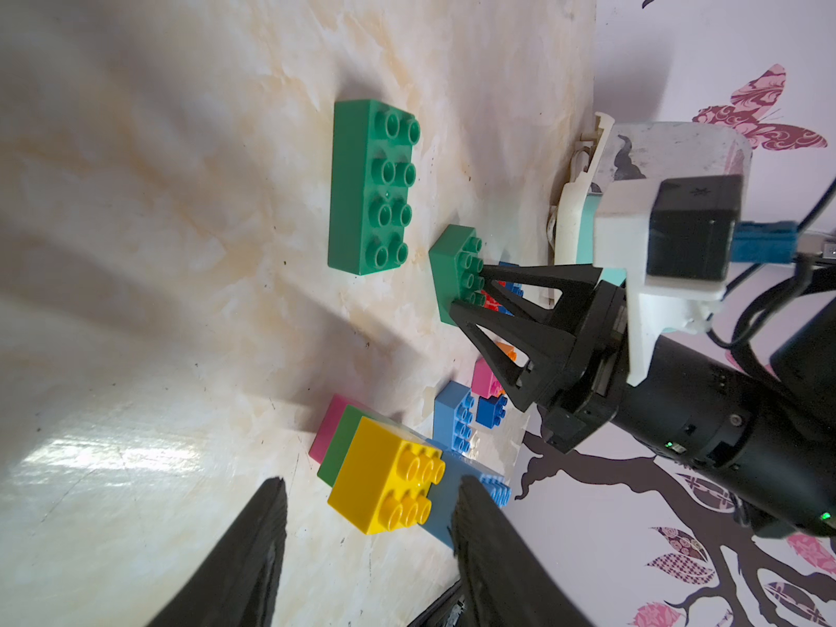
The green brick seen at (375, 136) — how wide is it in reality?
1.3 in
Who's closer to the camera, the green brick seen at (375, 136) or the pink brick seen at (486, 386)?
the green brick
